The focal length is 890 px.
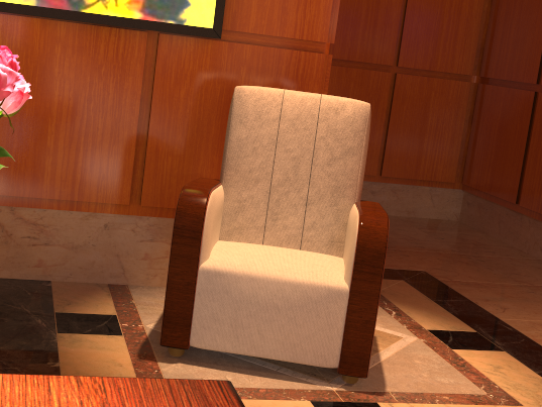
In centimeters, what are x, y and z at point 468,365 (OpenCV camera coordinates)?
(77, 63, 355)

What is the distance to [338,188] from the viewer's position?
136 inches

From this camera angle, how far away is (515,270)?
538 centimetres

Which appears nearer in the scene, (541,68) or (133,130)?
(133,130)

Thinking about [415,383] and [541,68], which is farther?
[541,68]

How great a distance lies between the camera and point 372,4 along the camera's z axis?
20.6 ft

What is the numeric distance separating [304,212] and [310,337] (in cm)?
55

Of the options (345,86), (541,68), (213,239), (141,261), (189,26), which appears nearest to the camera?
(213,239)

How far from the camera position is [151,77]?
150 inches

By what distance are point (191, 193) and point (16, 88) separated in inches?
78.6

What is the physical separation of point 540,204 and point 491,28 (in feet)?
4.83

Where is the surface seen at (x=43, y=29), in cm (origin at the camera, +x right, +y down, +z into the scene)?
(-94, -72, 364)

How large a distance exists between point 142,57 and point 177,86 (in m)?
0.19

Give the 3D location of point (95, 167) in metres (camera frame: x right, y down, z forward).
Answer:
(-0.75, -0.16, 3.81)

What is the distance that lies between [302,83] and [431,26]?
275 cm

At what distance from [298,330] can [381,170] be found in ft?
11.9

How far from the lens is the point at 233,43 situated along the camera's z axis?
3.86 metres

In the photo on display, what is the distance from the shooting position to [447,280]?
4.90m

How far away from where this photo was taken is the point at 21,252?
12.6ft

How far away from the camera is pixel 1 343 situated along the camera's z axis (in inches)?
121

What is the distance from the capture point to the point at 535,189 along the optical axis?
5817mm

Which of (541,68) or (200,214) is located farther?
(541,68)

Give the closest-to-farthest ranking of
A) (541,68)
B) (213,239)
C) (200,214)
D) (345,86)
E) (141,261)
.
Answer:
(200,214) → (213,239) → (141,261) → (541,68) → (345,86)
